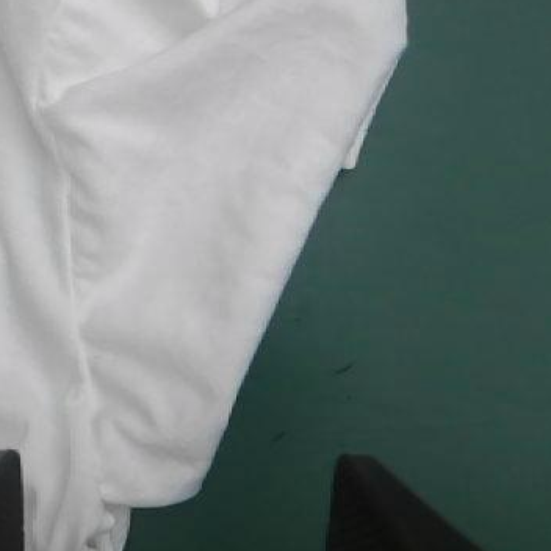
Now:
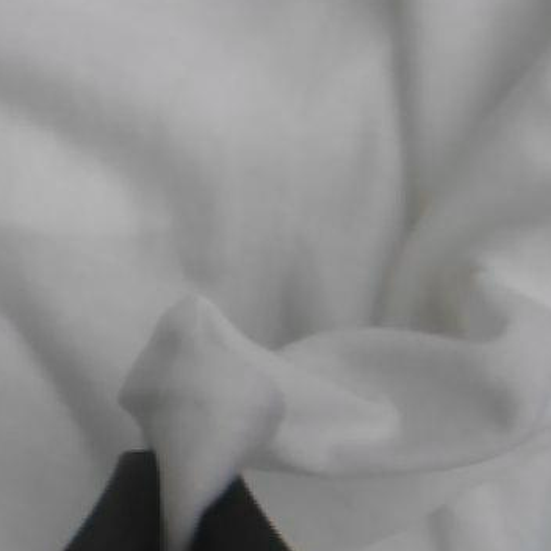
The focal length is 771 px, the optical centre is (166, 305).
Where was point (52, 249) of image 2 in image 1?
out of view
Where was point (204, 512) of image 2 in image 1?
on the gripper
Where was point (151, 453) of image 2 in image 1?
on the gripper
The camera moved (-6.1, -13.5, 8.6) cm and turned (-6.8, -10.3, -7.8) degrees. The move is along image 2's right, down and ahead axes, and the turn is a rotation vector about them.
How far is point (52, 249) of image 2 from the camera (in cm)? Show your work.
Same point in image 1: out of view, so can't triangulate
Depth ≈ 18.6 cm
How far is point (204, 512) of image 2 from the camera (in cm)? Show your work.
Same point in image 1: it moves with the camera, so can't triangulate
Depth ≈ 9.8 cm
